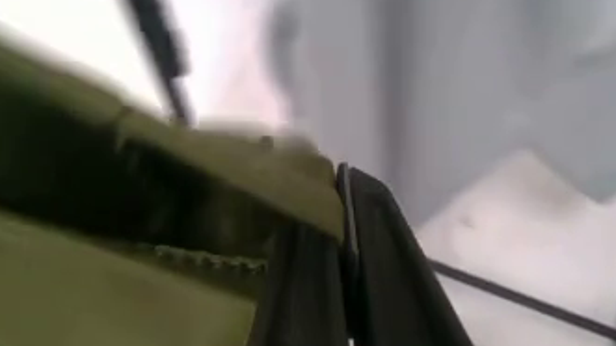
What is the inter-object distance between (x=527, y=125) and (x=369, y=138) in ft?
0.624

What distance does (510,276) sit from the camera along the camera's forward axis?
1.075m

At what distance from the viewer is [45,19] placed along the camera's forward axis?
1402 mm

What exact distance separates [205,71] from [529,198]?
2.360 feet

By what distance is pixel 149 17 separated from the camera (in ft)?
2.118

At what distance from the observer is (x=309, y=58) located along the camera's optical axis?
344mm

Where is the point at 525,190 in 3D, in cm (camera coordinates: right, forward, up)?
(41.3, 116.0, -3.4)

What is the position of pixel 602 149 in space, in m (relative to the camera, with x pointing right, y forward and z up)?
(0.308, 0.644, 0.024)

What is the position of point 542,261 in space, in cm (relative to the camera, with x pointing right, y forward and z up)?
(42.0, 108.9, -15.9)

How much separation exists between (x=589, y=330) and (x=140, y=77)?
1011 mm

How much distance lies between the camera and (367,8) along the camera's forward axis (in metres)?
0.316

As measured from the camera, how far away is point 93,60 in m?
1.329

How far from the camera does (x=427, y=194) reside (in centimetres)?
55.8

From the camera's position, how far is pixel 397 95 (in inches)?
15.43

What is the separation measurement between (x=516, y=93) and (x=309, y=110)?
18.2cm

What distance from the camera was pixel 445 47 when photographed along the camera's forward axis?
1.243 feet
